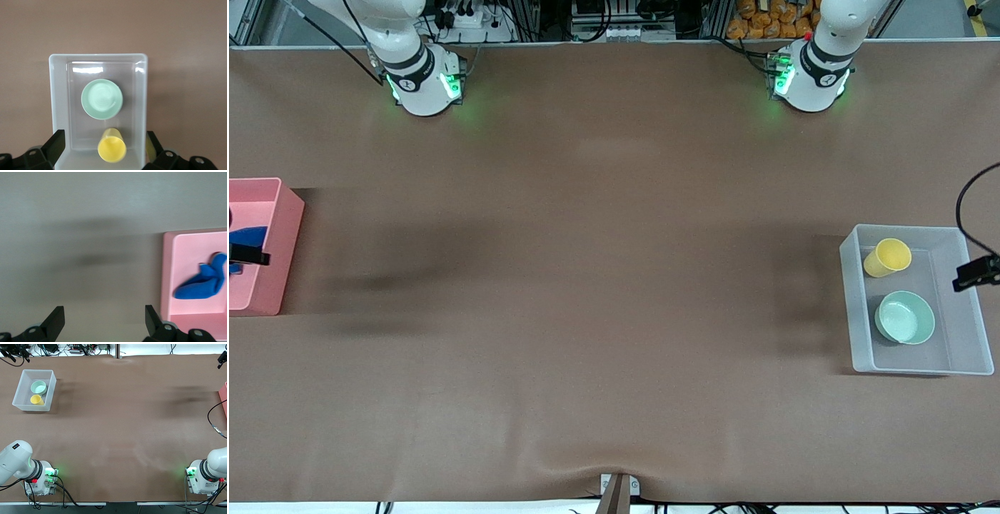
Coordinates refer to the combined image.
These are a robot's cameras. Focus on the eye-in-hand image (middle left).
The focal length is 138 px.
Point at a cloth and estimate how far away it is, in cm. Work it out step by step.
Pixel: (202, 285)
Opposite edges: (198, 273), (218, 292)
Size in the image = √((218 − 198)² + (292 − 273)²) = 28 px
Actual size ≈ 8.3 cm
Depth = focal length × actual size / size in the image = 138 × 8.3 / 28 = 40.9 cm
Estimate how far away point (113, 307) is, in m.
0.492
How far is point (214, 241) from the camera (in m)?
0.407
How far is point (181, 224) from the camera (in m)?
0.392
